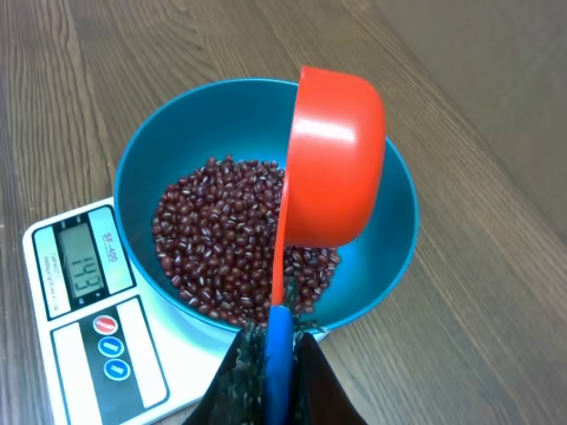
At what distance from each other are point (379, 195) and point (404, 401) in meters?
0.144

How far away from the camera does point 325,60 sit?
0.442 meters

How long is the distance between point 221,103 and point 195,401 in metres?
0.188

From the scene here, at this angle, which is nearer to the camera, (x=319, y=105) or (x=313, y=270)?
(x=319, y=105)

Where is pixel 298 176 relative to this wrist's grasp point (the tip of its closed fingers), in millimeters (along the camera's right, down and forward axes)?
(4, -45, 22)

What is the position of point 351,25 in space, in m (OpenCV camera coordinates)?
(0.087, -0.240, 0.488)

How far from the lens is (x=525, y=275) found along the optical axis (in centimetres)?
33.6

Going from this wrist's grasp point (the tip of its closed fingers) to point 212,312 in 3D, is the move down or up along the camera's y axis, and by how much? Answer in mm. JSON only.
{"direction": "down", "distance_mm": 21}

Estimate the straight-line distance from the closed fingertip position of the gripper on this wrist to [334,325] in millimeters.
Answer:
85

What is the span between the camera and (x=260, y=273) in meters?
0.232

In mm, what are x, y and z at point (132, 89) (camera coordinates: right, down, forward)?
(-145, -119, 369)

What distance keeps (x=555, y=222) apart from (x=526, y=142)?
0.084 m

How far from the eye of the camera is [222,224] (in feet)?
0.796

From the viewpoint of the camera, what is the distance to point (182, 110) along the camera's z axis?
23.9 cm

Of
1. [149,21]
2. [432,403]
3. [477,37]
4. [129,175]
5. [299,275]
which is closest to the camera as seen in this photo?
[129,175]

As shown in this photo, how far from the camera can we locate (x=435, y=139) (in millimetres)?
405

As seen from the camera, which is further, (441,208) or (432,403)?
(441,208)

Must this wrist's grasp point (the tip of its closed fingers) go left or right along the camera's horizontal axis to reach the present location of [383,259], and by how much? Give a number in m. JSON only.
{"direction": "right", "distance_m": 0.058}

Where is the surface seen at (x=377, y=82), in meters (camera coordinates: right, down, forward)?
(0.108, -0.150, 0.439)

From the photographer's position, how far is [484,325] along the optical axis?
0.304 meters

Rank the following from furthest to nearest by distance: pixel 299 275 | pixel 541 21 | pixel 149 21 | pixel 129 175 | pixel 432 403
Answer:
pixel 149 21 > pixel 541 21 > pixel 432 403 > pixel 299 275 > pixel 129 175

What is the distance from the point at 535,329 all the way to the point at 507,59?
254mm

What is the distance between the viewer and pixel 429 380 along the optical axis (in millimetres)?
274

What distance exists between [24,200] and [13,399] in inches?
5.57

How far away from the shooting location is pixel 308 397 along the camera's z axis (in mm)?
62

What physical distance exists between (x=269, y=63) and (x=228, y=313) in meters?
0.302

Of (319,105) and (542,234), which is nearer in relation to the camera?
(319,105)
